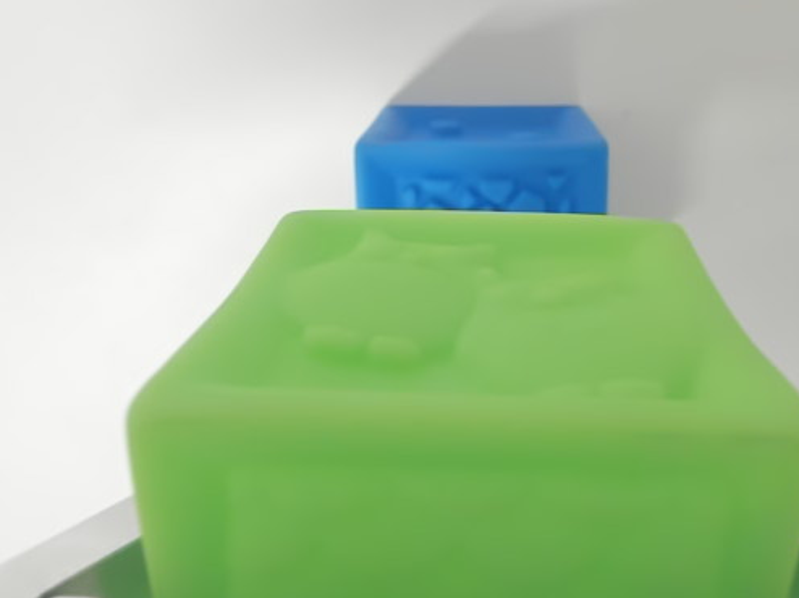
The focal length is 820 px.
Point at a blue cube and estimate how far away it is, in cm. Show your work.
Pixel: (479, 159)
Endpoints: (356, 159), (607, 159)
Size in pixels = 607 − 356 = 251 px
True size ≈ 5.3 cm
Distance from the camera = focal length × true size / size in pixels = 820 × 5.3 / 251 = 17.3 cm
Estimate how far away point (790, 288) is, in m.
0.232
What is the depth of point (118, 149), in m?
0.223
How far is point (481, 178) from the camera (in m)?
0.173
